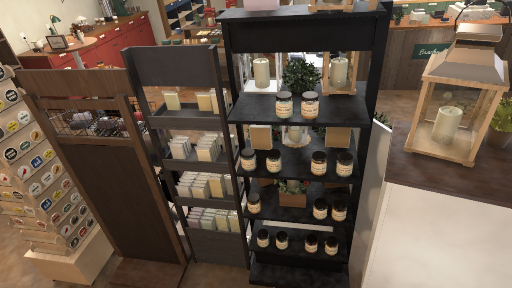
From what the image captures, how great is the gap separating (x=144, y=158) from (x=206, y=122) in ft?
1.40

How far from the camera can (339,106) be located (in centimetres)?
131.1

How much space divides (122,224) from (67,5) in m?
4.94

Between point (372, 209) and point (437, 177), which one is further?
point (372, 209)

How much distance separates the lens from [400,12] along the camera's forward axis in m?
4.04

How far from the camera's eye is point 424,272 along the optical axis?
1.26 m

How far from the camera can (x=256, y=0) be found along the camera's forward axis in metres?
1.13

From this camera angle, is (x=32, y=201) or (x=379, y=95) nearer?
(x=32, y=201)

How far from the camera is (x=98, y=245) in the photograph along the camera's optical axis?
2.16 metres

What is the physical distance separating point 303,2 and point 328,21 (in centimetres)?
539.2

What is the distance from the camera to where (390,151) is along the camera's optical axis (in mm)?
1193

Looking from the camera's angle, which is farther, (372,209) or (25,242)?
(25,242)

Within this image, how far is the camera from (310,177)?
1406 mm

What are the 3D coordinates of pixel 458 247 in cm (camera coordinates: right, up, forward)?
(77.8, -39.8, 111.5)

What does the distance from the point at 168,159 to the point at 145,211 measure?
453 mm

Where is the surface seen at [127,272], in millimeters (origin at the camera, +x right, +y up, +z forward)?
(-957, -957, 2162)

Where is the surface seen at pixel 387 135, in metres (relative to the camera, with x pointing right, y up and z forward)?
(0.668, 0.043, 1.475)

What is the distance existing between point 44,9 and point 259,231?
524.6cm

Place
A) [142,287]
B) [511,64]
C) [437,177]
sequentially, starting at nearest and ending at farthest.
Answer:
1. [437,177]
2. [142,287]
3. [511,64]

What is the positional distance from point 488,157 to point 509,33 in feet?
12.07

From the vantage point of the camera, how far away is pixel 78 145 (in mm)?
1620

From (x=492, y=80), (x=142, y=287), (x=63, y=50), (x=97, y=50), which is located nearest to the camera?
(x=492, y=80)

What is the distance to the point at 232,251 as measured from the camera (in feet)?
6.77
